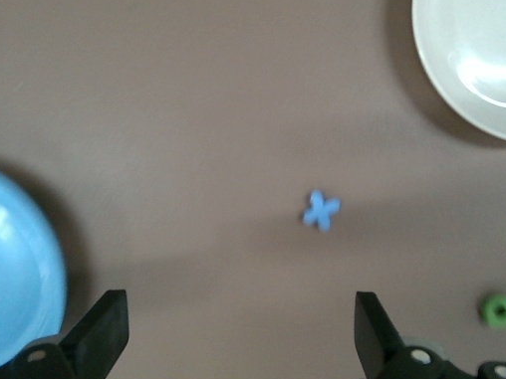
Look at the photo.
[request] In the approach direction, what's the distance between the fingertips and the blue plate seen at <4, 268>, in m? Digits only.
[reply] 0.130
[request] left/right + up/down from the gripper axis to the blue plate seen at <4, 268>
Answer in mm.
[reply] left by 192; down by 28
